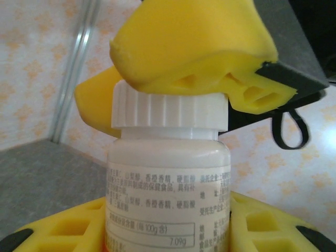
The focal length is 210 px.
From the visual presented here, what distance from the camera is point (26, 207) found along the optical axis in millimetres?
402

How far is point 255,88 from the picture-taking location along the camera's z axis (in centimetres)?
6.4

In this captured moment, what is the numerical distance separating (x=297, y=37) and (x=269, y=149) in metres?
0.626

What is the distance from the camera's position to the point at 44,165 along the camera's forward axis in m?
0.546

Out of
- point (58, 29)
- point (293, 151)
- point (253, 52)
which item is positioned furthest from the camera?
point (293, 151)

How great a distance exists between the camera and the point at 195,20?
0.047m

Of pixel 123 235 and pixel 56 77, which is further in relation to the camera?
pixel 56 77

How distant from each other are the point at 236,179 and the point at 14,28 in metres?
0.703

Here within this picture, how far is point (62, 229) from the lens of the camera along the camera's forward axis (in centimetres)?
6.8

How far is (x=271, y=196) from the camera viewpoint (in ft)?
2.086

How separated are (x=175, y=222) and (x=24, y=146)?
2.236 feet

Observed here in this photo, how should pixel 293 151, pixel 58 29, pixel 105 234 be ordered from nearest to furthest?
pixel 105 234, pixel 58 29, pixel 293 151

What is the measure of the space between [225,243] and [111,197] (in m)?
0.039

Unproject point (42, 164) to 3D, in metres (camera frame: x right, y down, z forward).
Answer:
(-0.328, 0.102, 0.548)

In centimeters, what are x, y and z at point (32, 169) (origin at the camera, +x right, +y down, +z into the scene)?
(-33.6, 10.7, 51.7)

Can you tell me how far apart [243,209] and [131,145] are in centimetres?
4.7

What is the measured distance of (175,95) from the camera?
0.060m

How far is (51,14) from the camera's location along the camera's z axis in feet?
1.719

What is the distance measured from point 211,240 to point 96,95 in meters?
0.066

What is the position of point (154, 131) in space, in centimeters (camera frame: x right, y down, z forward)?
(-0.3, 0.1, 6.2)

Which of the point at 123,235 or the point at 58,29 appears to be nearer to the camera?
the point at 123,235

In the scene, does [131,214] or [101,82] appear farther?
[101,82]

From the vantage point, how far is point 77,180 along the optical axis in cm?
54.1
